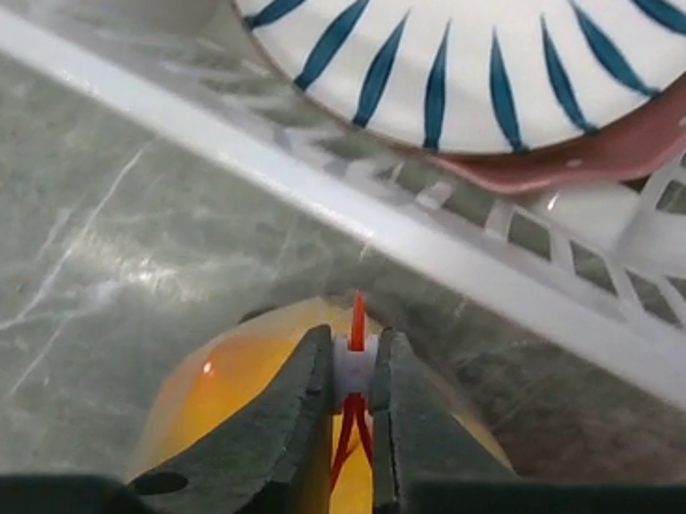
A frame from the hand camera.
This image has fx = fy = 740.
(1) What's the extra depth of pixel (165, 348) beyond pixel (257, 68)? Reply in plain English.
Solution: Behind pixel (257, 68), at a greater camera distance, sits pixel (165, 348), by 6.8 cm.
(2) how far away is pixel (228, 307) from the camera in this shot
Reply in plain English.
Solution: From the lens, pixel (228, 307) is about 36.9 cm away.
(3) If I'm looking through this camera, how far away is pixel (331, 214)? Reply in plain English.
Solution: From the viewpoint of this photo, pixel (331, 214) is 18.8 cm away.
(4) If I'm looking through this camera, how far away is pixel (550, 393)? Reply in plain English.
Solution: From where the picture was taken, pixel (550, 393) is about 34.3 cm away.
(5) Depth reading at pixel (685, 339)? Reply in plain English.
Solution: In this image, the depth of pixel (685, 339) is roughly 18.5 cm.
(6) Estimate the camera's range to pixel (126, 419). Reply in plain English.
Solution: Judging by eye, pixel (126, 419) is 38.7 cm from the camera.
